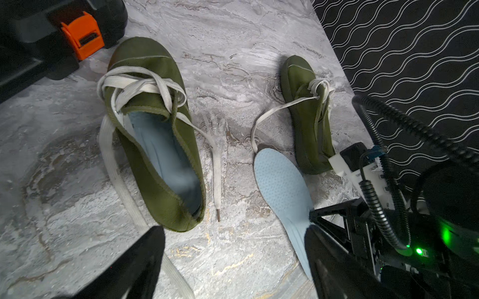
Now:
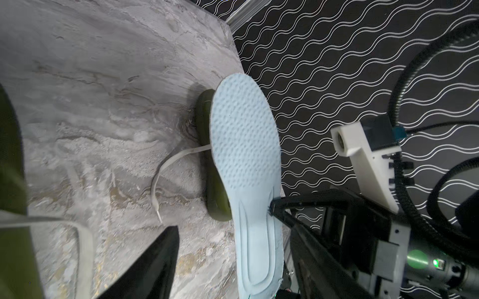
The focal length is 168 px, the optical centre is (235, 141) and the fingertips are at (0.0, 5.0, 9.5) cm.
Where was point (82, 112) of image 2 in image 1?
[207, 81]
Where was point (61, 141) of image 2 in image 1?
[198, 98]
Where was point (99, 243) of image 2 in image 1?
[222, 165]
